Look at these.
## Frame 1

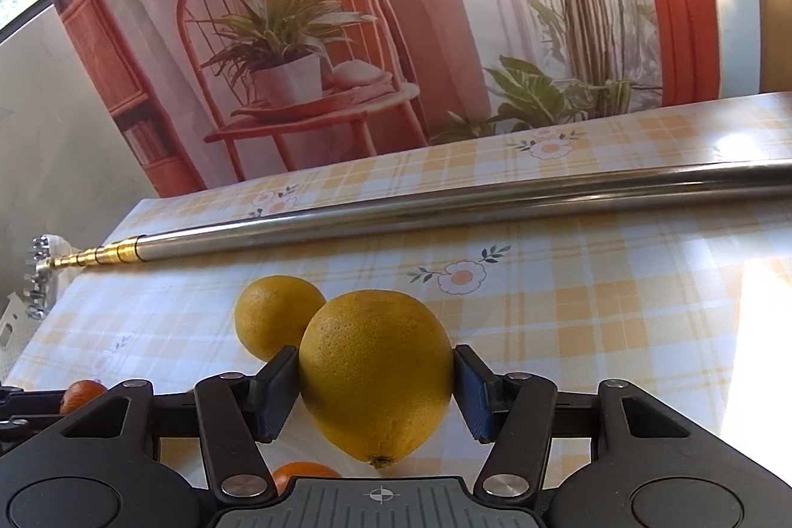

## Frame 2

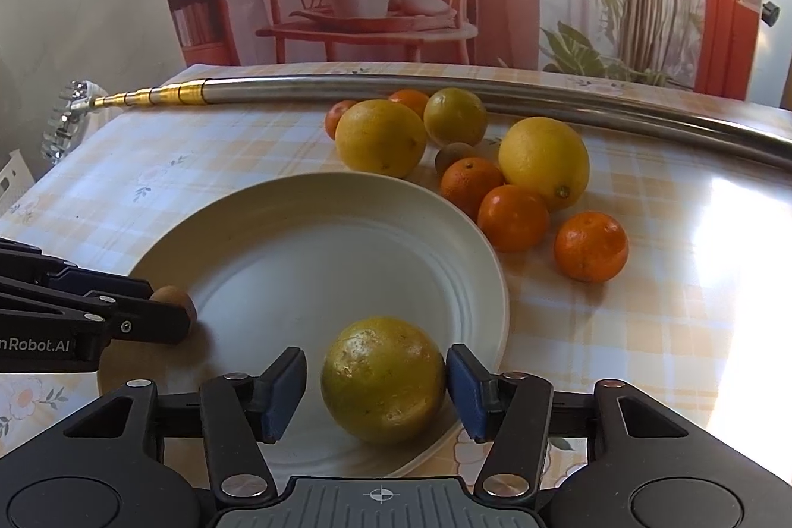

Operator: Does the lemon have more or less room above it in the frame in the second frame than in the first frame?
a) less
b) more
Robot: a
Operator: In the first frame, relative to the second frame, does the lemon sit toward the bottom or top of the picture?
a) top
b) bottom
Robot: b
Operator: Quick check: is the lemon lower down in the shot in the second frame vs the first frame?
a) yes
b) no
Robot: b
